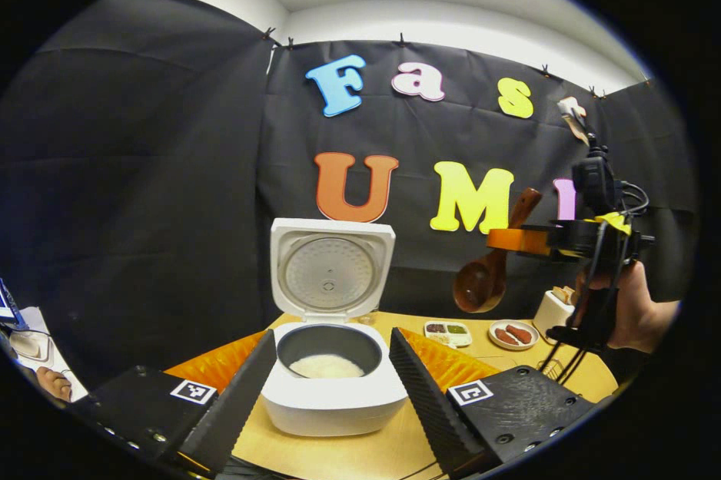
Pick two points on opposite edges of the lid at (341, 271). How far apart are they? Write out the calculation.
Real size ≈ 21.9 cm
Edges: (270, 267), (387, 274)
Apparent size = √((387 − 270)² + (274 − 267)²) = 117 px
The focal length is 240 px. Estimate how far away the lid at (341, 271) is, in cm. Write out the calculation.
Depth = focal length × real size / apparent size = 240 × 21.9 / 117 = 44.9 cm
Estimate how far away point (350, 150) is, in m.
0.852
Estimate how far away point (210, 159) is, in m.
0.706
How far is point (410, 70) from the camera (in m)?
0.766
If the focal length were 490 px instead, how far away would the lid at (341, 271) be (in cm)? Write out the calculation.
Depth = focal length × real size / apparent size = 490 × 21.9 / 117 = 91.7 cm
